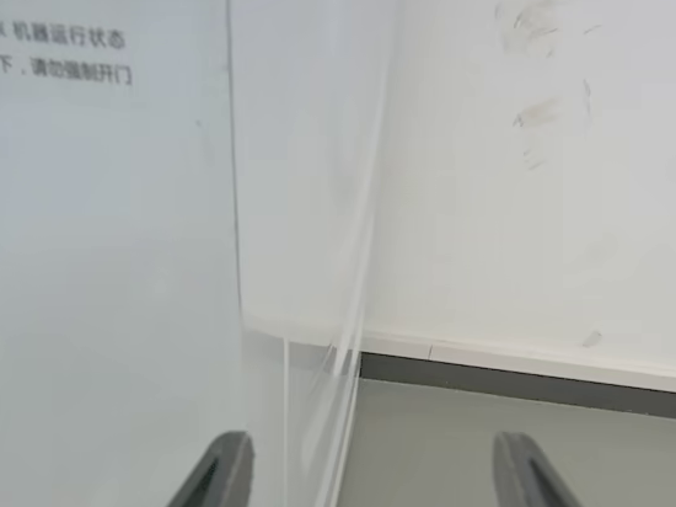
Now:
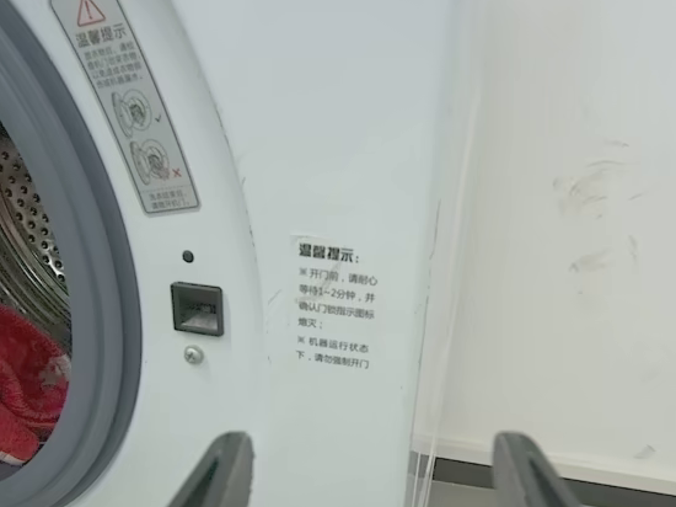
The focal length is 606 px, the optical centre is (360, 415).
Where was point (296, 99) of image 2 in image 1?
out of view
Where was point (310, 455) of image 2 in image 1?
[71, 274]
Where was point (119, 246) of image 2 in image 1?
out of view
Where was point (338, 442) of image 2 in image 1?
[111, 245]
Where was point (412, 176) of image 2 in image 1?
out of view
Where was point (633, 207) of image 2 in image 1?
[587, 41]
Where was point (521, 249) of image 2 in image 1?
[456, 96]
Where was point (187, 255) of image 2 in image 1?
out of view
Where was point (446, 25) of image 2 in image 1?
out of view
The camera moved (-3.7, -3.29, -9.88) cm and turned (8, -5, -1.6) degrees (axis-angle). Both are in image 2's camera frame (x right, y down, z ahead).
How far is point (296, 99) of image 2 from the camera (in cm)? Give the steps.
Match in image 1: out of view, so can't triangulate
Depth ≈ 19.4 cm
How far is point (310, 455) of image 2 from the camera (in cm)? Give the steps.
Match in image 1: (71, 274)
Lens distortion: small
Without the rotation = (71, 274) rotated by (-8, 5, 1.6) degrees = (142, 358)
Disparity in x = 142 − 310 = -168 px
Pixels from centre = 142 − 360 = -218 px
Depth = (focal length × move right − pixels from centre × move ahead) ÷ disparity = (606 × (-3.7) − (-218) × (-9.88)) ÷ (-168) = (-2242.2 − 2153.84) ÷ (-168) = -4396.04 ÷ (-168) = 26.2 cm
